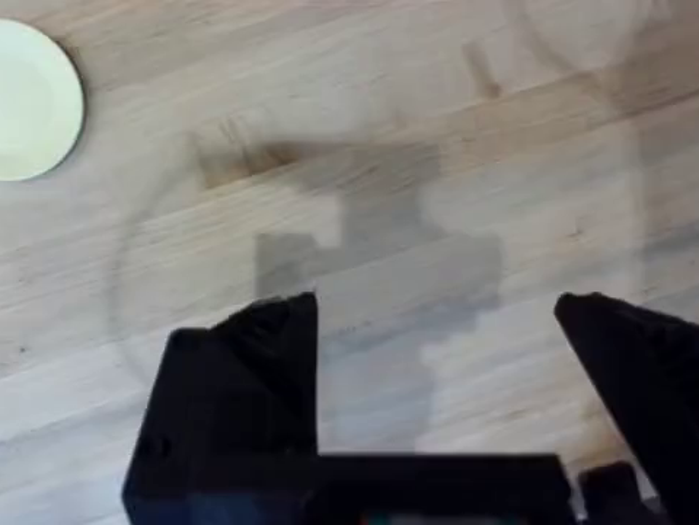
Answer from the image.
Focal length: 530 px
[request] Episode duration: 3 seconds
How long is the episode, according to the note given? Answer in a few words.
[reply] 3 seconds
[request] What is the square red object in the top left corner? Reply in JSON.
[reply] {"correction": "The object in the top left corner is round and pale cream or yellowish, not square and red."}
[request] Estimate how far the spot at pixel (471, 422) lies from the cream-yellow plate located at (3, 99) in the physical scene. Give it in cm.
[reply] 43.9 cm
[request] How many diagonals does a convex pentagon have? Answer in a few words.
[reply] Five diagonals
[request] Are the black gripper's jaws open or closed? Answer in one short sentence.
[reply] The gripper's jaws are open.
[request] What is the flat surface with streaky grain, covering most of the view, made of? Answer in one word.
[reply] Wood
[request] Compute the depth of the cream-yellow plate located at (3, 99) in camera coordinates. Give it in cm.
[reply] 37.7 cm
